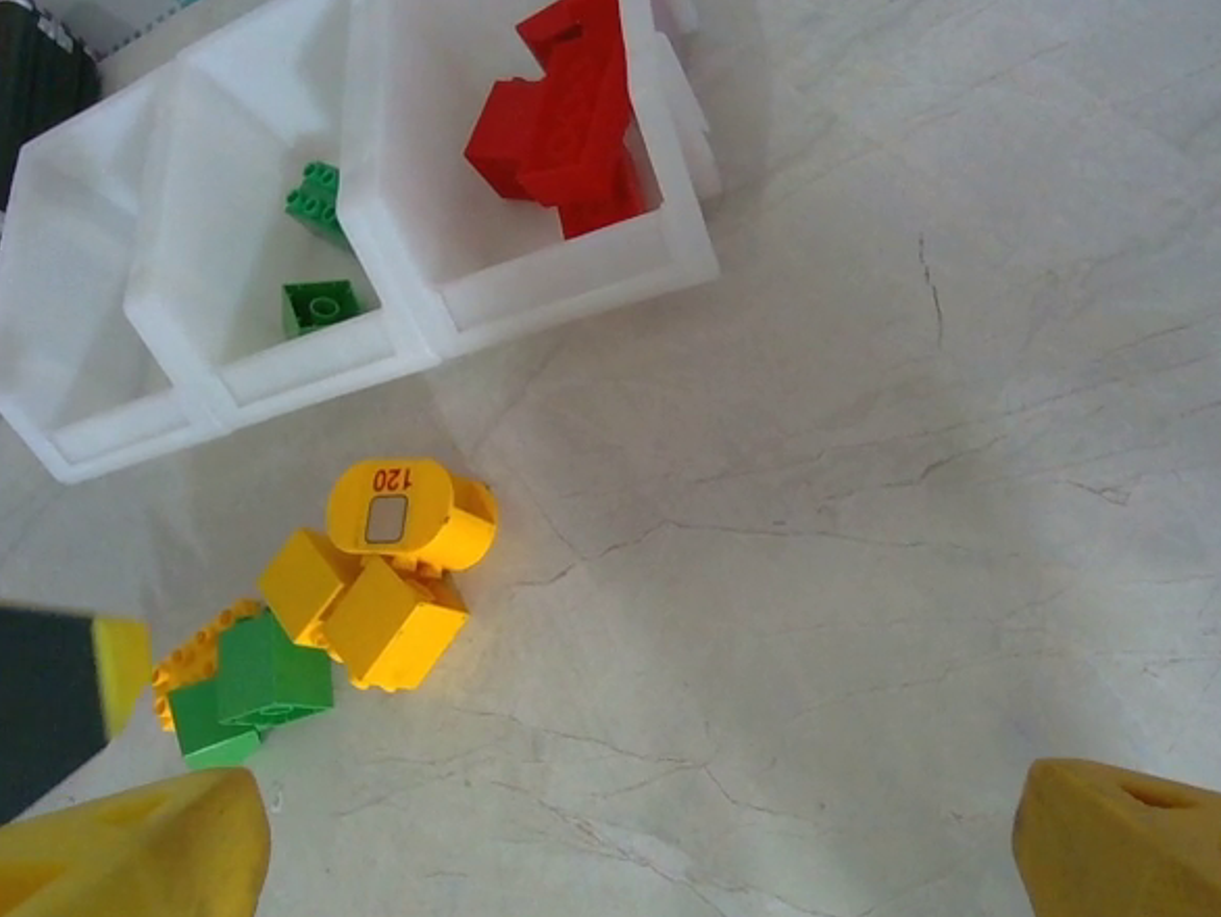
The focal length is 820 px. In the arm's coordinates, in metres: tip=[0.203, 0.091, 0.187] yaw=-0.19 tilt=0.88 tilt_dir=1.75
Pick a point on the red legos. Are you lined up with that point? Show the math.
Red legos: pixel (561, 124)
Going straight down, the gripper lands at: (874, 795)
Offset right in the picture ≈ -0.084 m
Offset up in the picture ≈ 0.244 m
Picture right, in the arm's axes = (cos(yaw), sin(yaw)) = (cos(-0.19), sin(-0.19)) = (0.982, -0.189)
Picture up, in the arm's axes = (-sin(yaw), cos(yaw)) = (0.189, 0.982)
Move = offset right · picture right + offset up · picture up = -0.084 · (0.982, -0.189) + 0.244 · (0.189, 0.982) = (-0.036, 0.255) m
Goal = tip + move = (0.203, 0.091) + (-0.036, 0.255) = (0.167, 0.346) m
Length of the move = √((-0.036)² + 0.255²) = 0.258 m
Lined up (within 0.02 m)? 0.258 ≥ 0.02, so no
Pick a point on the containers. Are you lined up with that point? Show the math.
Containers: pixel (574, 290)
Going straight down, the gripper lands at: (874, 795)
Offset right in the picture ≈ -0.084 m
Offset up in the picture ≈ 0.177 m
Picture right, in the arm's axes = (cos(yaw), sin(yaw)) = (cos(-0.19), sin(-0.19)) = (0.982, -0.189)
Picture up, in the arm's axes = (-sin(yaw), cos(yaw)) = (0.189, 0.982)
Move = offset right · picture right + offset up · picture up = -0.084 · (0.982, -0.189) + 0.177 · (0.189, 0.982) = (-0.049, 0.190) m
Goal = tip + move = (0.203, 0.091) + (-0.049, 0.190) = (0.154, 0.281) m
Length of the move = √((-0.049)² + 0.190²) = 0.196 m
Lined up (within 0.02 m)? 0.196 ≥ 0.02, so no
